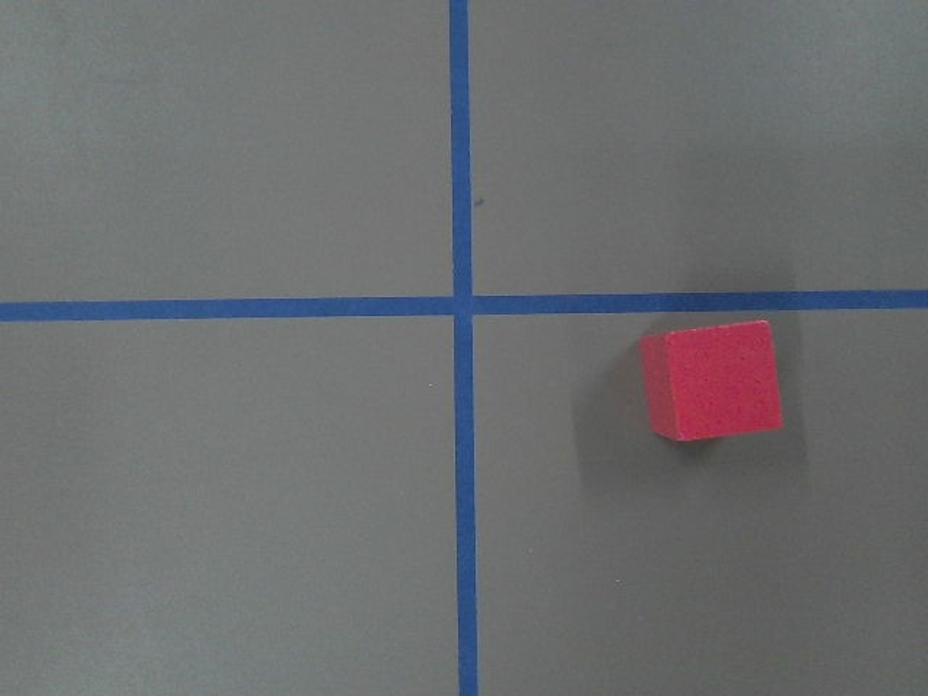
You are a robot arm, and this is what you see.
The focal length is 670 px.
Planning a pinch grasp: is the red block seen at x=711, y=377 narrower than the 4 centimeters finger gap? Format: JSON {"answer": false}
